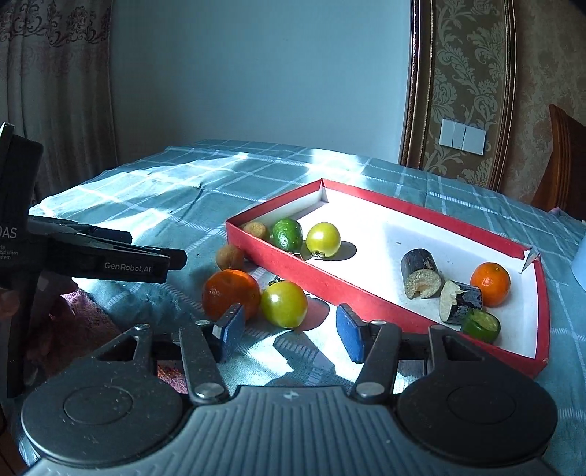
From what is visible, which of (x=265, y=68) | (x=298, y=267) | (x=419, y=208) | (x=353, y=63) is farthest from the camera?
(x=265, y=68)

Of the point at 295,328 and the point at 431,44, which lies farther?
the point at 431,44

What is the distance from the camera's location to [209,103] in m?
0.916

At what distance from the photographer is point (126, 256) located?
147mm

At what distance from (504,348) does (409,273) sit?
116 mm

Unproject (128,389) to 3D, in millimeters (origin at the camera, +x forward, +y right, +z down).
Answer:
(50, -38, 34)

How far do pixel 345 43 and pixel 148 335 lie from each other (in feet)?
3.158

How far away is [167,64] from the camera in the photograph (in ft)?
2.766

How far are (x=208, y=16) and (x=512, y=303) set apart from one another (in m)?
1.184

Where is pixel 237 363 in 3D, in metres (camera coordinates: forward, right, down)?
(0.171, -0.036, 0.081)

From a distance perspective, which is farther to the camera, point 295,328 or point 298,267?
point 298,267

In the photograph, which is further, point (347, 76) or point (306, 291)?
point (347, 76)

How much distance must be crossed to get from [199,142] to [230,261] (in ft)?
2.289

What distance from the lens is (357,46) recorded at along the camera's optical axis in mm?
705

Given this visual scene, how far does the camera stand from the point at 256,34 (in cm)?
75.5

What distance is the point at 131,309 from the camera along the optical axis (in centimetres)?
20.2

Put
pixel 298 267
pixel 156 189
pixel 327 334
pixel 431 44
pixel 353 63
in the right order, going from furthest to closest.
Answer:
pixel 353 63 → pixel 431 44 → pixel 156 189 → pixel 298 267 → pixel 327 334

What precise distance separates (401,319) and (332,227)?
12.0 cm

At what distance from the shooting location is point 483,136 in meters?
0.702

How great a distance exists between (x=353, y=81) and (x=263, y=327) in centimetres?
86.1

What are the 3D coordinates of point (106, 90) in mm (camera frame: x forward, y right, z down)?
(876, -827, -692)

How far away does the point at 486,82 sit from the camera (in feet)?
2.006

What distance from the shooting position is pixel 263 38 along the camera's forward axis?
75.8 cm
